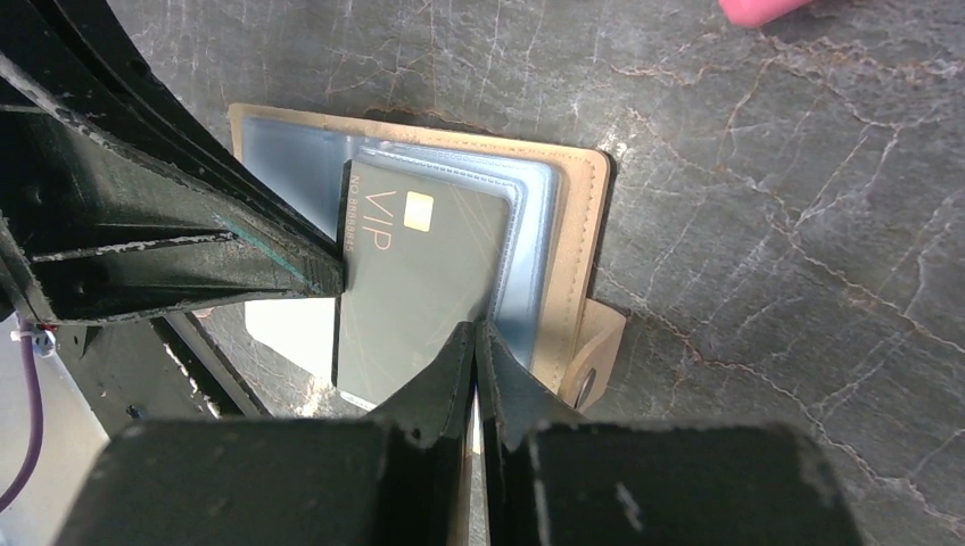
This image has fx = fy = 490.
Query: Hey, is the hand aimed at the dark card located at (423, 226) to within about 5 cm?
Result: yes
Query: how far sideways is the tan card holder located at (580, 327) from the tool tip
Result: right 3.0 cm
Query: What's the z-distance of the tan card holder from the camera?
Result: 14.0 cm
